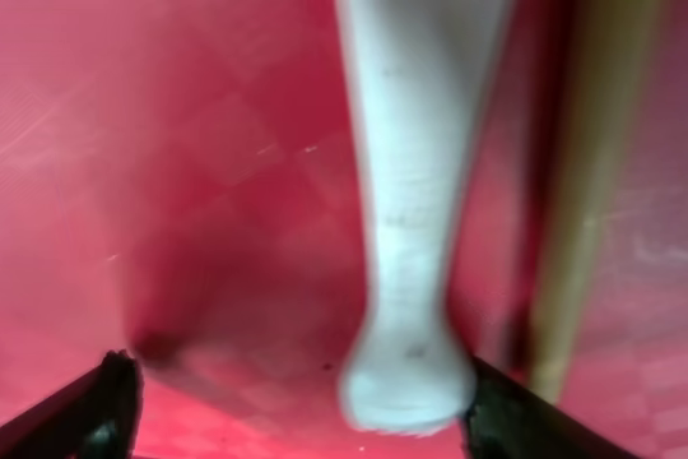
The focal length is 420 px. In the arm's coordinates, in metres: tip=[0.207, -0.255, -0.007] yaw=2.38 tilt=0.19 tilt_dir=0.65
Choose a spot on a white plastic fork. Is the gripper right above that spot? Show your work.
White plastic fork: pixel (412, 242)
Where the gripper would land: (295, 365)
Error right in the image ≈ 0.019 m
Error up in the image ≈ 0.042 m
Image right, in the arm's axes = (cos(yaw), sin(yaw)) = (cos(2.38), sin(2.38)) = (-0.724, 0.690)
Image up, in the arm's axes = (-sin(yaw), cos(yaw)) = (-0.690, -0.724)
Move = error right · image right + error up · image up = 0.019 · (-0.724, 0.690) + 0.042 · (-0.690, -0.724) = (-0.043, -0.017) m
New position = tip + move = (0.207, -0.255) + (-0.043, -0.017) = (0.164, -0.272) m
Length of the move = √((-0.043)² + (-0.017)²) = 0.046 m
Lined up (within 0.02 m)? 0.046 ≥ 0.02, so no
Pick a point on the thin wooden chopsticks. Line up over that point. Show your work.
Thin wooden chopsticks: pixel (585, 191)
Where the gripper would land: (295, 365)
Error right in the image ≈ 0.046 m
Error up in the image ≈ 0.051 m
Image right, in the arm's axes = (cos(yaw), sin(yaw)) = (cos(2.38), sin(2.38)) = (-0.724, 0.690)
Image up, in the arm's axes = (-sin(yaw), cos(yaw)) = (-0.690, -0.724)
Move = error right · image right + error up · image up = 0.046 · (-0.724, 0.690) + 0.051 · (-0.690, -0.724) = (-0.068, -0.005) m
New position = tip + move = (0.207, -0.255) + (-0.068, -0.005) = (0.139, -0.260) m
Length of the move = √((-0.068)² + (-0.005)²) = 0.068 m
Lined up before moving (within 0.02 m)? 0.068 ≥ 0.02, so no
